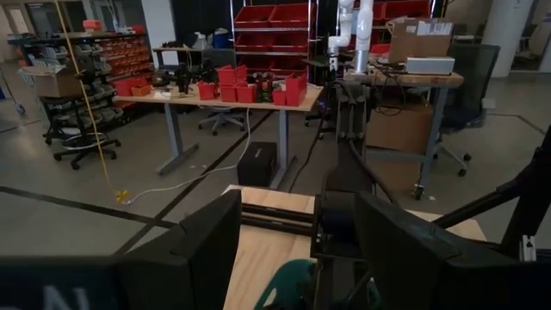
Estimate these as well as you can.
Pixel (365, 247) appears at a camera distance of 0.10m.
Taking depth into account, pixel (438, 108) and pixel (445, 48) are 0.54m apart.
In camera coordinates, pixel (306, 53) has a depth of 4.44m.
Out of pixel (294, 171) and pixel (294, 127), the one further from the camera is pixel (294, 127).
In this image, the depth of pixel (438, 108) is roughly 2.09m.
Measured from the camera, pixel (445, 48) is 2.22m away.
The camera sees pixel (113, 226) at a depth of 2.15m.
